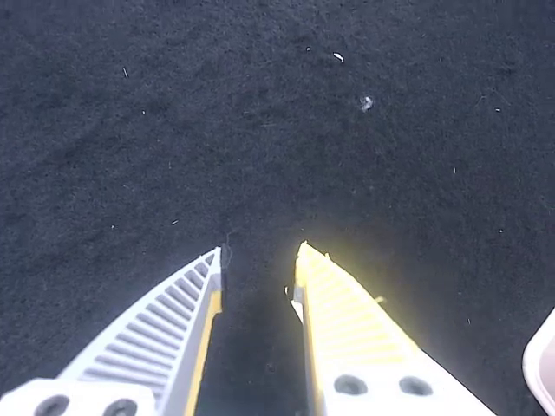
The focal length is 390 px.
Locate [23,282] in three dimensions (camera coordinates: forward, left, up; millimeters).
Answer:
(159, 98, -32)

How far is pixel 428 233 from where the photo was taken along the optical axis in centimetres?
22.1

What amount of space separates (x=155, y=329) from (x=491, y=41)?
0.979 feet

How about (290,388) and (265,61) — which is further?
(265,61)

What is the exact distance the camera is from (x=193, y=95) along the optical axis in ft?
0.67

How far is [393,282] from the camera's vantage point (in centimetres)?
20.6

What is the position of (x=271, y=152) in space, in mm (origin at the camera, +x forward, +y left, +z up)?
(207, -2, 26)

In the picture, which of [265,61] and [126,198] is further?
[265,61]

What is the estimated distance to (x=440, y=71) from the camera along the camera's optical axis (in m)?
0.26

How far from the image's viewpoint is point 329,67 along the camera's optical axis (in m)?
0.23

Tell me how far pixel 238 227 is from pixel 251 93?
75mm

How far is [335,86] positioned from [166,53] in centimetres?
9.6

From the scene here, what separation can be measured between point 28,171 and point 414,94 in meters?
0.21

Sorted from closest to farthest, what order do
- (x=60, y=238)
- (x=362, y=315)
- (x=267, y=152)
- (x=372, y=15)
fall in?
(x=362, y=315) → (x=60, y=238) → (x=267, y=152) → (x=372, y=15)

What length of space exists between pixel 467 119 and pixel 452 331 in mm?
133

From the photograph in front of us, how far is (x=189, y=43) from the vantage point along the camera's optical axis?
8.29 inches

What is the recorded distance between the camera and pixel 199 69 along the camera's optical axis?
8.19 inches

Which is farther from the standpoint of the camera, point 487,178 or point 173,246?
point 487,178

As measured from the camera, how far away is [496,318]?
8.57 inches

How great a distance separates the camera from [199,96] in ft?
0.67

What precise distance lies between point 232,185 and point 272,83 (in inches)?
2.55

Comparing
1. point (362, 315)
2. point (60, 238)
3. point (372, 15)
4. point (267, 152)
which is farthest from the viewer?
point (372, 15)

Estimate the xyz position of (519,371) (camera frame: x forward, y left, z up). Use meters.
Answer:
(0.213, -0.136, -0.091)
